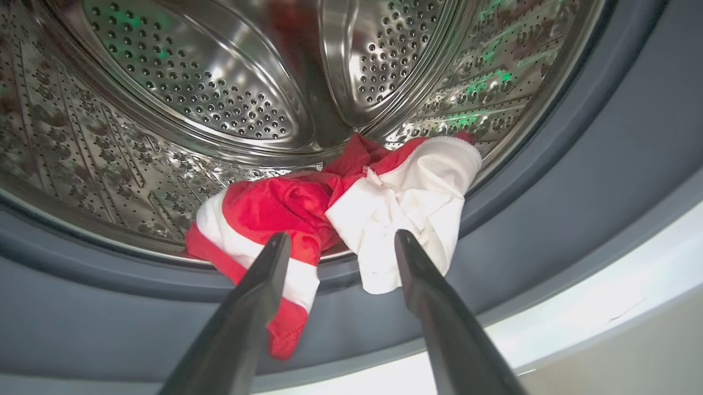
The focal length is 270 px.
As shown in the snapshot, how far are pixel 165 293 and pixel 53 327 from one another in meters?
0.060

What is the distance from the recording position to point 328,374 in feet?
0.565

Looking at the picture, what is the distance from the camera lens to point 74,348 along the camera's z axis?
0.138m

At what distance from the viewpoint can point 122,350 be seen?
0.151 meters

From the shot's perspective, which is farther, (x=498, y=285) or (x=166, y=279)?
(x=166, y=279)

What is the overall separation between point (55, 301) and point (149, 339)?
2.18 inches

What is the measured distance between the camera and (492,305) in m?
0.144

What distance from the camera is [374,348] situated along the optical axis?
0.174m

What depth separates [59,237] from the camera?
16.9 cm

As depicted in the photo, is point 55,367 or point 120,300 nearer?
point 55,367

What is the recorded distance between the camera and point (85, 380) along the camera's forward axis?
5.18 inches

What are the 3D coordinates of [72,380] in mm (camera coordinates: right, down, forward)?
(-142, 86, 127)

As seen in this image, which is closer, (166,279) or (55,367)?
(55,367)

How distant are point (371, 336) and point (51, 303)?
19.0 centimetres

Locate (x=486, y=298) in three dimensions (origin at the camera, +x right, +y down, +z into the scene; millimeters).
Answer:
(75, 48, 148)

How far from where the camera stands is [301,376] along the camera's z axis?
6.81 inches

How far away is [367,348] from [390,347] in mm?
16
